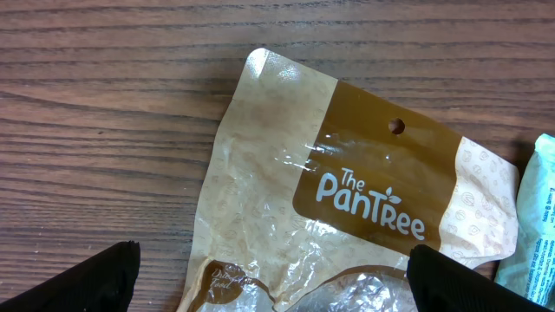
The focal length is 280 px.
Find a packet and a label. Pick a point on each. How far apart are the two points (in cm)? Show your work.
Packet: at (330, 191), depth ≈ 12.5 cm
Label: at (378, 178), depth ≈ 12.8 cm
Difference in the image plane ≈ 2.3 cm
Depth difference = 12.8 − 12.5 = 0.3 cm
Total distance = √(difference in the image plane² + depth difference²) = √(2.3² + 0.3²) = 2.3 cm
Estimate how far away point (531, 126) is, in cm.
14.5
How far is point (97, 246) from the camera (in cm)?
15.0
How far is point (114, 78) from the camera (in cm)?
13.1
